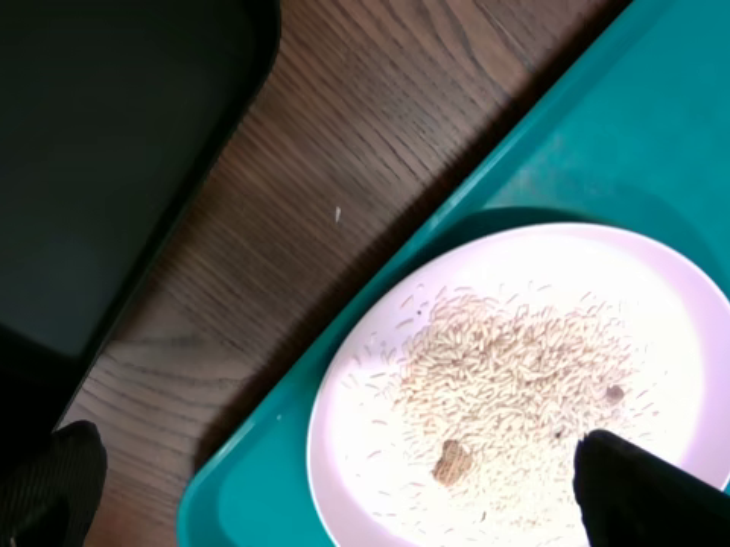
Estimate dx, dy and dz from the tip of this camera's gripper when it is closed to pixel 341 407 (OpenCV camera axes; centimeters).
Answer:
(-0.5, 2.0, 10.2)

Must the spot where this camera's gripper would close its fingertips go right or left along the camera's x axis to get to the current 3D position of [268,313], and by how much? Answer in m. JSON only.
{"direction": "left", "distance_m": 0.034}

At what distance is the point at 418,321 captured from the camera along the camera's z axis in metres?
0.192

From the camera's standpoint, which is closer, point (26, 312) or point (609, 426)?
point (26, 312)

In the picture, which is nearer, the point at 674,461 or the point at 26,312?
the point at 26,312

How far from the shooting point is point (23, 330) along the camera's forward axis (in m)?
0.187

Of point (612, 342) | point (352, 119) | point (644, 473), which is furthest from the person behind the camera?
point (612, 342)

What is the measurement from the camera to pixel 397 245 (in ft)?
0.649

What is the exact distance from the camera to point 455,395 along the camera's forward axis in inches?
8.06

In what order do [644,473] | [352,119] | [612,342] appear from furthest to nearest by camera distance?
[612,342] → [352,119] → [644,473]

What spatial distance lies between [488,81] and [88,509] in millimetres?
178

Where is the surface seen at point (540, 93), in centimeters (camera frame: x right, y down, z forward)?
(6.6, -6.8, 18.8)

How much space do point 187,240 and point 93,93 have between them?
6.0 cm

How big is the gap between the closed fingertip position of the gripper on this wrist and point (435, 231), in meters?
0.108

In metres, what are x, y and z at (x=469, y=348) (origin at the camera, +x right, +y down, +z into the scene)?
(0.041, 0.030, 0.199)

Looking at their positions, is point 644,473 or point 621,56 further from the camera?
point 621,56

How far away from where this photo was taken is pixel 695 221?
208mm

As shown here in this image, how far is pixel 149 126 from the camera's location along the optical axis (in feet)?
0.566

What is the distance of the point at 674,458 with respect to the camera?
22.4 cm

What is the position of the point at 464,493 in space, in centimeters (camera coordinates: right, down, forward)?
(4.4, 9.7, 21.9)

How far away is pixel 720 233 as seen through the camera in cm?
21.1

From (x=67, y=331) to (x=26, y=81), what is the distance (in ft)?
0.305

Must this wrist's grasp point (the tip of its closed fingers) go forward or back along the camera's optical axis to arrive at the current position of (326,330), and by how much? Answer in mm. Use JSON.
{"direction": "forward", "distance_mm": 94}

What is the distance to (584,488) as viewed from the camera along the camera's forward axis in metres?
0.094

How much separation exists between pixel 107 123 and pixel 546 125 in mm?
159

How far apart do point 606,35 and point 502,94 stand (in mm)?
37

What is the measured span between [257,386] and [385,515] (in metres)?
0.080
